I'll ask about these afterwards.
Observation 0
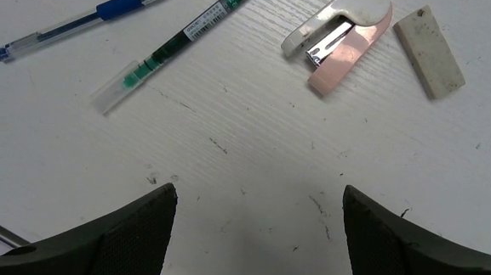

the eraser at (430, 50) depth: 201 millimetres
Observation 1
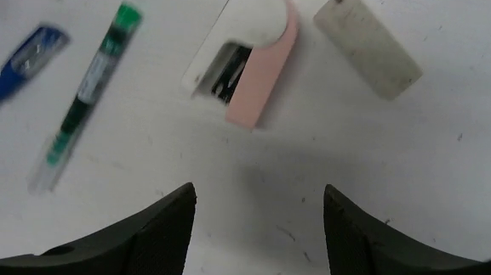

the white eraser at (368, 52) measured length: 53 millimetres
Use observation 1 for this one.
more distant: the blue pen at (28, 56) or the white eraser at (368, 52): the blue pen
